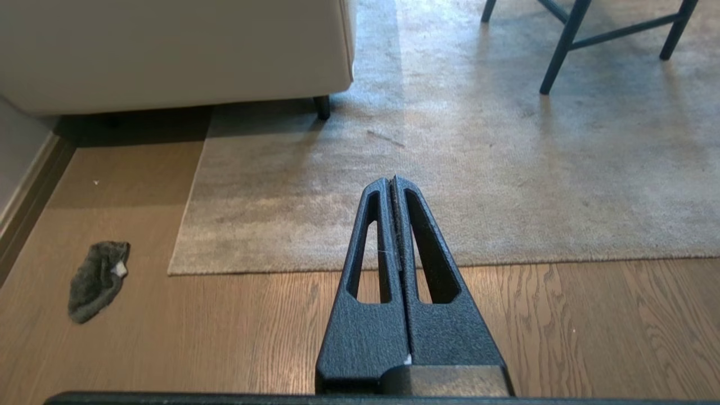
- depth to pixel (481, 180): 34.3 inches.
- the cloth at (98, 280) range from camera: 31.7 inches.
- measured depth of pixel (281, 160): 37.6 inches.
